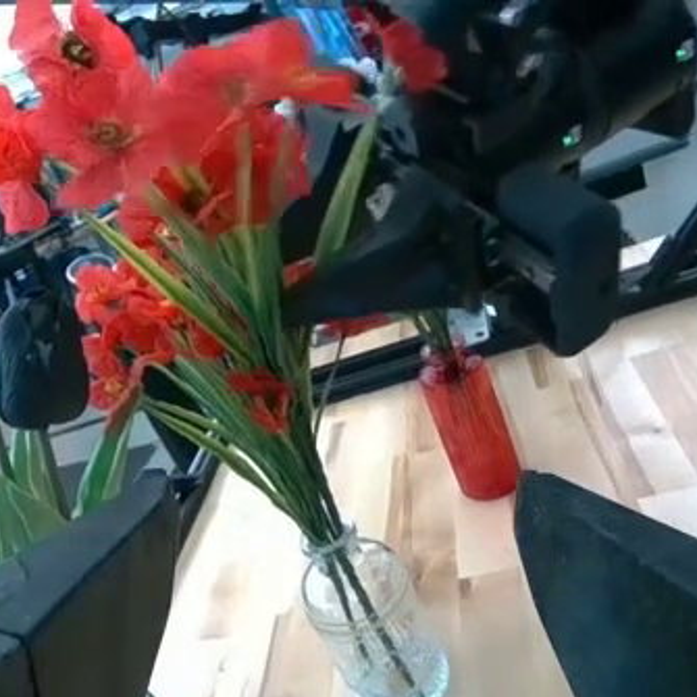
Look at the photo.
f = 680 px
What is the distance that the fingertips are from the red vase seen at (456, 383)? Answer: 36.8 centimeters
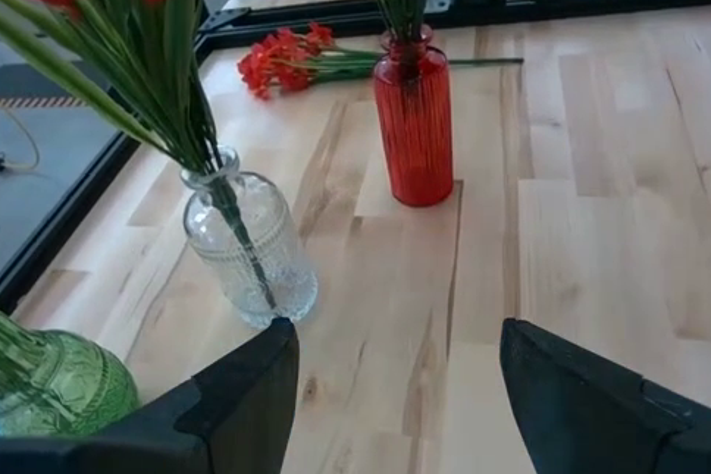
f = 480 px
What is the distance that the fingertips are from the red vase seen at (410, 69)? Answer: 24.8 centimeters
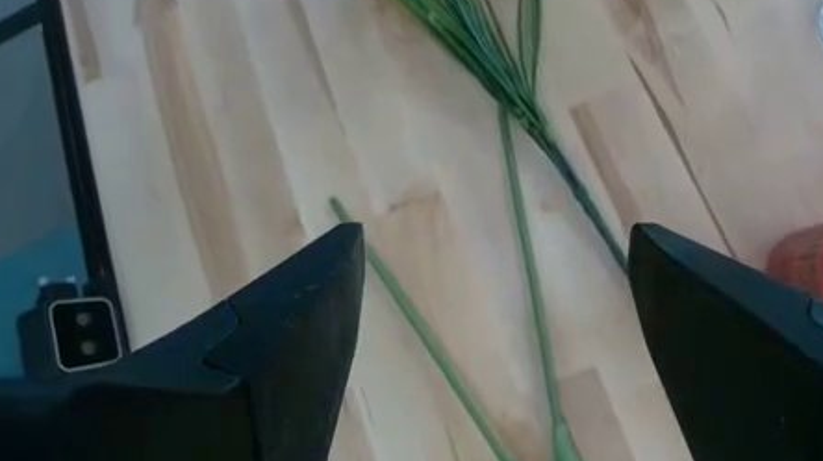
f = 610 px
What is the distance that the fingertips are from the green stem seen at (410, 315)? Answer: 25.3 centimeters
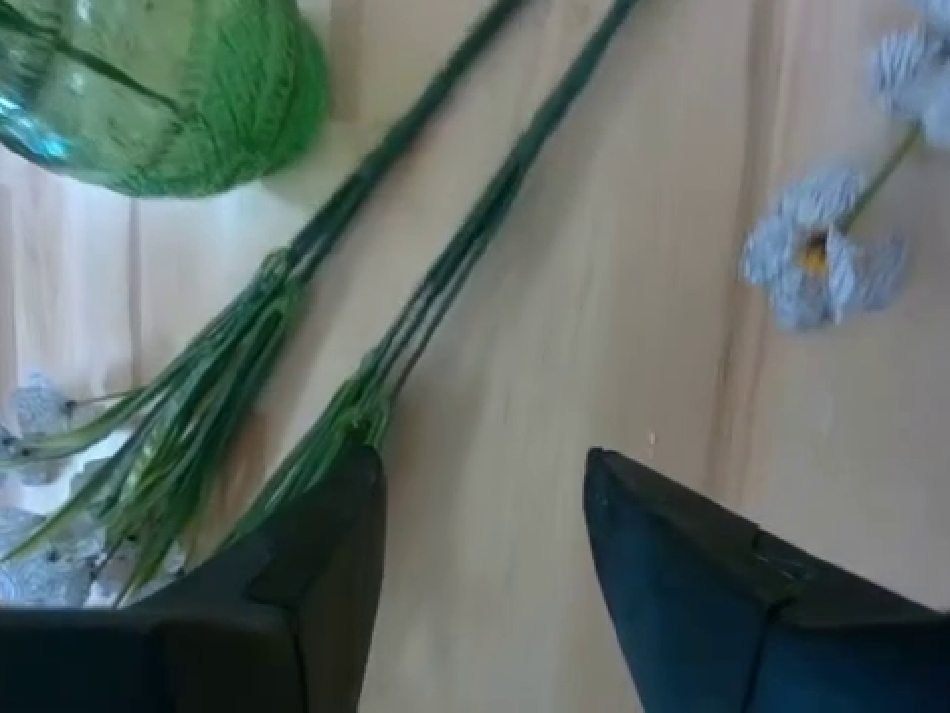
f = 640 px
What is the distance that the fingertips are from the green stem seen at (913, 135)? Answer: 11.0 centimeters
